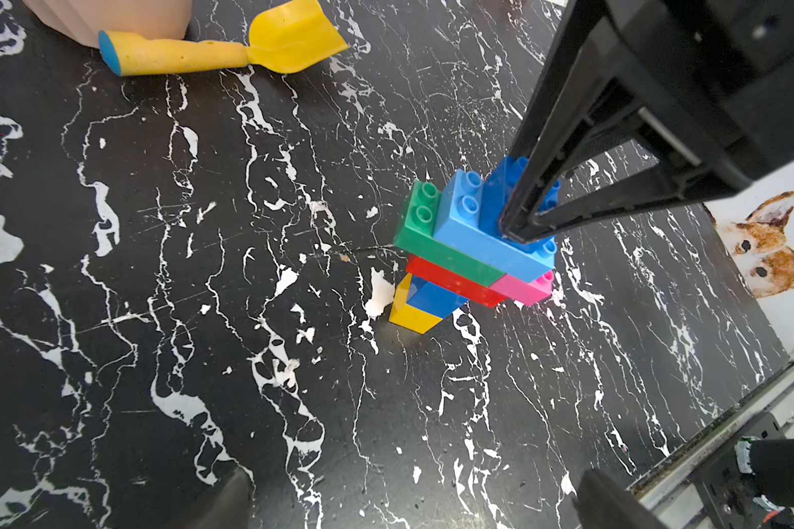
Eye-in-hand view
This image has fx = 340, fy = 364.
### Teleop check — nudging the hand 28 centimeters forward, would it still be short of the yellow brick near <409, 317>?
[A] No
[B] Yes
A

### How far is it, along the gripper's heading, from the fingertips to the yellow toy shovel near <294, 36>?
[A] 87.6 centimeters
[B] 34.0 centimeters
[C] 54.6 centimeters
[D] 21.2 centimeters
B

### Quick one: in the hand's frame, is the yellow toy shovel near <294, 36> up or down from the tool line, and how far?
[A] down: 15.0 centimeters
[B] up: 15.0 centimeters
B

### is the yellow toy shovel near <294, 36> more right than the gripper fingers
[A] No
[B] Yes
A

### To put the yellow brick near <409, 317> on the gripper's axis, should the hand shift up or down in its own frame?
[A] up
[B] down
B

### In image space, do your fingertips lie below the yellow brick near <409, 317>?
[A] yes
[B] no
A

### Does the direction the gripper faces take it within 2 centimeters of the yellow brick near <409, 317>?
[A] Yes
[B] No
B

